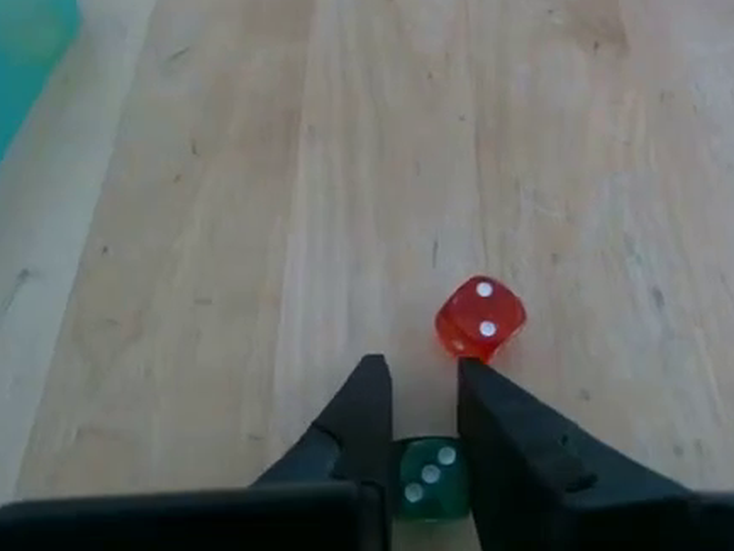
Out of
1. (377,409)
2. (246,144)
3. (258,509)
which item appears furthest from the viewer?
(246,144)

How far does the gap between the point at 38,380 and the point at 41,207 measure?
0.037m

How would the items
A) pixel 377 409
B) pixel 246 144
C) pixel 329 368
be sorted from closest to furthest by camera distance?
pixel 377 409
pixel 329 368
pixel 246 144

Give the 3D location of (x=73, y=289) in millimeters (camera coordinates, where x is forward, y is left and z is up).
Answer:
(107, 57, -3)

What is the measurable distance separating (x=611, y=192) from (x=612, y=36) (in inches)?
1.89

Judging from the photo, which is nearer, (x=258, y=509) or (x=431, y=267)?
(x=258, y=509)

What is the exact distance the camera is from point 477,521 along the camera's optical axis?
89 millimetres

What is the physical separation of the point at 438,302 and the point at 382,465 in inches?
1.88

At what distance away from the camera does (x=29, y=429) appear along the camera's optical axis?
0.096 m

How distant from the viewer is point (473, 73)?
0.133 meters

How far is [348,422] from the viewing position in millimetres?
76

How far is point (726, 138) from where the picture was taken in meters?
0.127

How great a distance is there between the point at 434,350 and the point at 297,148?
0.178ft

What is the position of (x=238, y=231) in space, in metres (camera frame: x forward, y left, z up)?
(0.114, 0.026, 0.009)

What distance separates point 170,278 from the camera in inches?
4.28

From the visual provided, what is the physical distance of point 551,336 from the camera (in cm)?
10.6

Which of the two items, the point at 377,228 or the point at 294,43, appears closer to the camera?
the point at 377,228

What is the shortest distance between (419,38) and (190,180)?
0.067m

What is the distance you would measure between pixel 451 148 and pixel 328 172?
1.12 inches

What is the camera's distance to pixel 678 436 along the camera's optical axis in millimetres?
98

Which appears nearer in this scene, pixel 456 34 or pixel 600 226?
pixel 600 226

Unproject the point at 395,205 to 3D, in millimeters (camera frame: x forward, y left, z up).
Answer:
(117, -6, 15)

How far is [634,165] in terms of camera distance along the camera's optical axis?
12.3 cm
